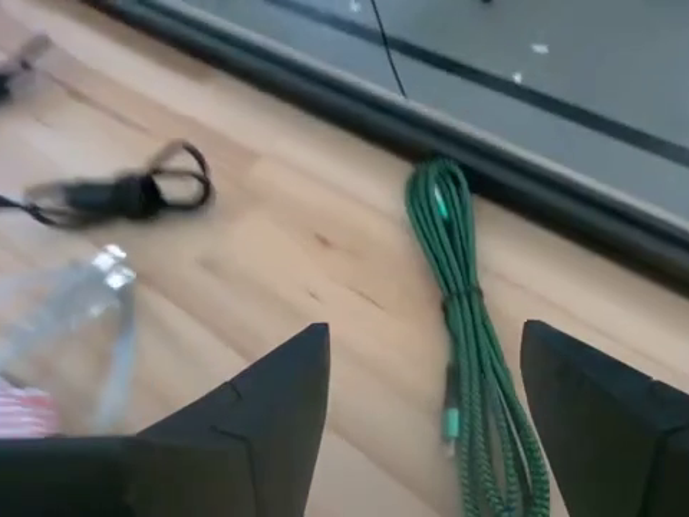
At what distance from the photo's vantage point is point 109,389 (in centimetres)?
20.9

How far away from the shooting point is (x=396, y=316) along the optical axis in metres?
0.209

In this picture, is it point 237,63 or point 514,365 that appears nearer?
point 514,365

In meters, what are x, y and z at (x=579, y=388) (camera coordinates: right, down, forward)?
(0.041, 0.023, 0.077)

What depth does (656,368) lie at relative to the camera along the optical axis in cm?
18.0

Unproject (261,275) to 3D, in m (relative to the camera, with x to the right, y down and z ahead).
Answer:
(-0.039, 0.008, 0.230)

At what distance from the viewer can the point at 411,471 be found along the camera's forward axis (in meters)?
0.175

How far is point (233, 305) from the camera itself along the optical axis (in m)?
0.224

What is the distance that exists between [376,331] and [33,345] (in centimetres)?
15.9

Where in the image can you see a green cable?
(464,345)

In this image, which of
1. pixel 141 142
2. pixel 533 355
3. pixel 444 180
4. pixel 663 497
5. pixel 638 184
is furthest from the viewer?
pixel 638 184

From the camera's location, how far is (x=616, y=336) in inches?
7.43

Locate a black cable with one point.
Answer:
(118,194)

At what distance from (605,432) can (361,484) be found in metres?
0.125

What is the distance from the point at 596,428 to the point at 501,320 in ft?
0.432

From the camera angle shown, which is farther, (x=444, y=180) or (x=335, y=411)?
(x=444, y=180)

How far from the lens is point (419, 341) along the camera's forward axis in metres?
0.201

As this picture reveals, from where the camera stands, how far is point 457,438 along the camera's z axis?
0.173m
